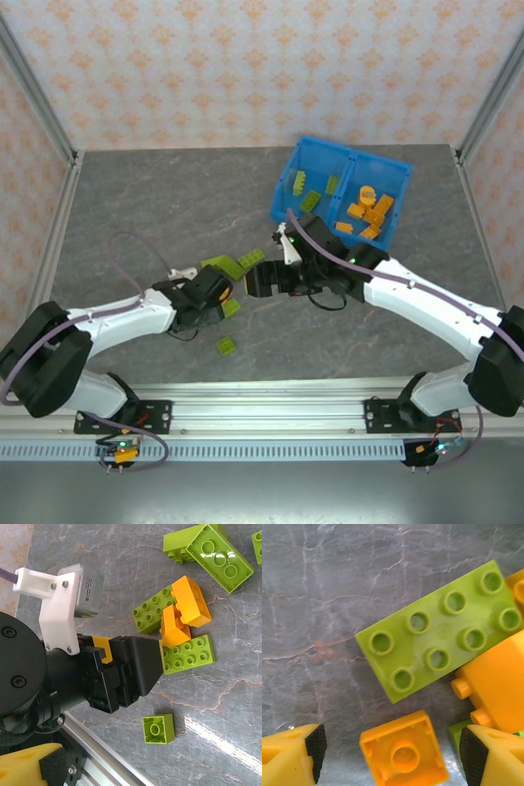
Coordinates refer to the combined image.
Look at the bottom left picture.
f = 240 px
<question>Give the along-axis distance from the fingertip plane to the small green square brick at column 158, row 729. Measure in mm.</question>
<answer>About 144 millimetres along the axis.</answer>
